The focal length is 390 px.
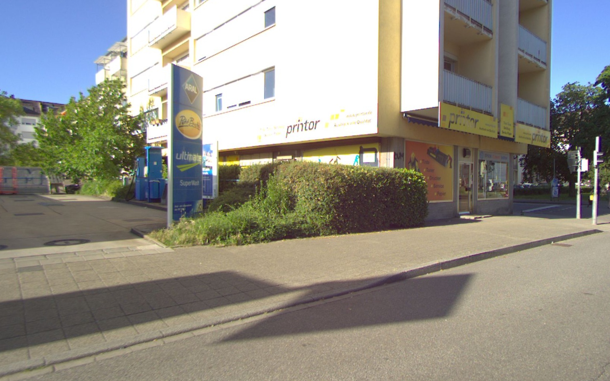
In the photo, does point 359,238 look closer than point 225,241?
No

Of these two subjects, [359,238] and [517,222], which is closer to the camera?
[359,238]

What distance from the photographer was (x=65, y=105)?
90.8ft

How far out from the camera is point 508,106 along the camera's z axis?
15.0 m

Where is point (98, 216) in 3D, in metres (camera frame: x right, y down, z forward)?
(-6.49, 0.79, 12.82)

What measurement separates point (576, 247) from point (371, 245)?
17.0ft

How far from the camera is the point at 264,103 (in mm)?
17229

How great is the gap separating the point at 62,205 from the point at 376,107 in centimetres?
1285

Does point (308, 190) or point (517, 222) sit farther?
point (517, 222)

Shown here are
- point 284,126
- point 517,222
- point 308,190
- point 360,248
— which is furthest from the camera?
point 284,126

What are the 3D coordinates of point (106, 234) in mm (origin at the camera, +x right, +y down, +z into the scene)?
(-4529, 961, 9276)

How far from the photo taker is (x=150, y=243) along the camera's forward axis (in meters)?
8.27

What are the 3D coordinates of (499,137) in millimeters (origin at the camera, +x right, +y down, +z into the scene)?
(9008, -2354, 17811)

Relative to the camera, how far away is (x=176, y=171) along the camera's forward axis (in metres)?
9.67

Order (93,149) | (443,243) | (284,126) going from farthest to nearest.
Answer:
(93,149)
(284,126)
(443,243)

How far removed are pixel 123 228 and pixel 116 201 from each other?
32.8 feet

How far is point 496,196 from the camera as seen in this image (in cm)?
1819

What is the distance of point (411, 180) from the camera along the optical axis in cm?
1201

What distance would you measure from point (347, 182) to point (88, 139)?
2013 centimetres

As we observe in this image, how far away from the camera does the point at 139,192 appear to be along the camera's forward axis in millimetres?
18519

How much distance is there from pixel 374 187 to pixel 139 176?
12.1 meters

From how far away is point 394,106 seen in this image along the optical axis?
504 inches

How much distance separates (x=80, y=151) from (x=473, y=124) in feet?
67.3
